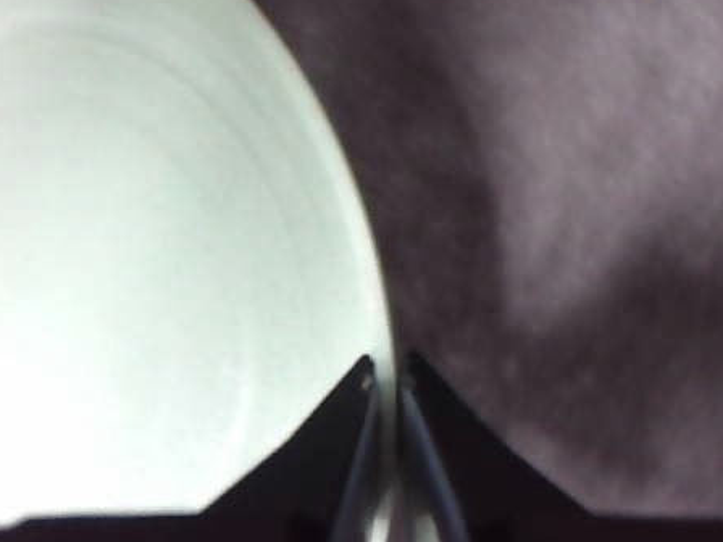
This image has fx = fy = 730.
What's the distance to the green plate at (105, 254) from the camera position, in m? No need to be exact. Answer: About 0.17 metres.
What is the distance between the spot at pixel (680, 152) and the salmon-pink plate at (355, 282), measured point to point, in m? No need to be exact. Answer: Not visible.
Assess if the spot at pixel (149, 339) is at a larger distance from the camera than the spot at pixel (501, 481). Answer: Yes.
